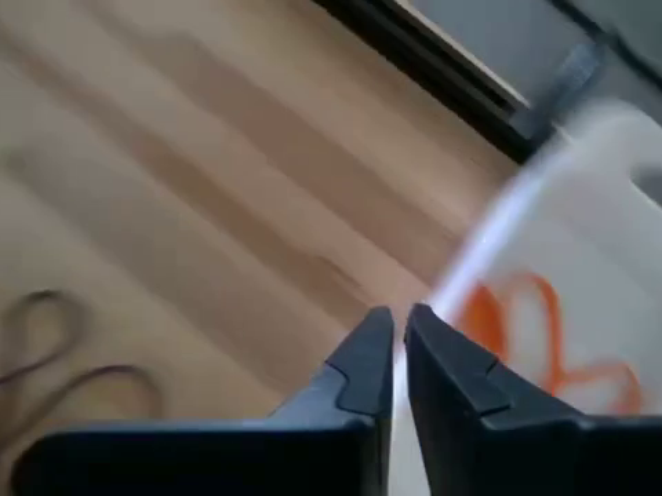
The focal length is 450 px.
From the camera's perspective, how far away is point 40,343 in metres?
0.20

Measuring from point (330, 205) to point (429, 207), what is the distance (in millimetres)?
55

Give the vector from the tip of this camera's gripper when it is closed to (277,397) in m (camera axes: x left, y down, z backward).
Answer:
(0.042, 0.050, -0.099)

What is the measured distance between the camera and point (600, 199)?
0.724 feet

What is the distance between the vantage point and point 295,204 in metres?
0.23

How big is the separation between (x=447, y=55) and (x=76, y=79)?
0.20 metres

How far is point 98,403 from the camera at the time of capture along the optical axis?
196 mm

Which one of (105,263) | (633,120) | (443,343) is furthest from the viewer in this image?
(105,263)

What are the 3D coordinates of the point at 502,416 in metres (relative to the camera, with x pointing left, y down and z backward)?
(-0.022, 0.022, -0.056)

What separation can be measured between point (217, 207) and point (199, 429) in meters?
0.20

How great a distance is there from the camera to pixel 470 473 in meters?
0.06

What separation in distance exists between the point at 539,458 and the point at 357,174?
20.9 centimetres

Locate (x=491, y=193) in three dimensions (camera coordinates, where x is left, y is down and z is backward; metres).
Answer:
(-0.093, -0.031, -0.251)

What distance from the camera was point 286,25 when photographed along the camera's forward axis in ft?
0.84

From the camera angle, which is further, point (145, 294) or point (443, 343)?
point (145, 294)

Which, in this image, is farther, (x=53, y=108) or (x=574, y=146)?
(x=53, y=108)

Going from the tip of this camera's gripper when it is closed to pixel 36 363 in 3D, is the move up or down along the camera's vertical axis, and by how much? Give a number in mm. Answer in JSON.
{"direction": "down", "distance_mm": 30}

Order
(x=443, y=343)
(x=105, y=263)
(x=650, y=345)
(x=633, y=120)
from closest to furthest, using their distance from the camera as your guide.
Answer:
1. (x=443, y=343)
2. (x=633, y=120)
3. (x=105, y=263)
4. (x=650, y=345)

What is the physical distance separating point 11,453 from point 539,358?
0.797 ft

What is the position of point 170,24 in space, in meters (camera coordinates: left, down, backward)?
(0.086, -0.121, -0.246)

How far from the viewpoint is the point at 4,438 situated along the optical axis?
18.8 cm

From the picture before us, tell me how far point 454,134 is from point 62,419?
23.9 cm

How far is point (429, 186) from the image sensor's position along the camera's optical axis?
0.25 meters

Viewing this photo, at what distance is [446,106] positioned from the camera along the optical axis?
0.26 metres

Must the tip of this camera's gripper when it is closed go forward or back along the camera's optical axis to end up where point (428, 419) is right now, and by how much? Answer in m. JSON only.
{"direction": "back", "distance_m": 0.027}

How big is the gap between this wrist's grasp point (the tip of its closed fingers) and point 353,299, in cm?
11.7
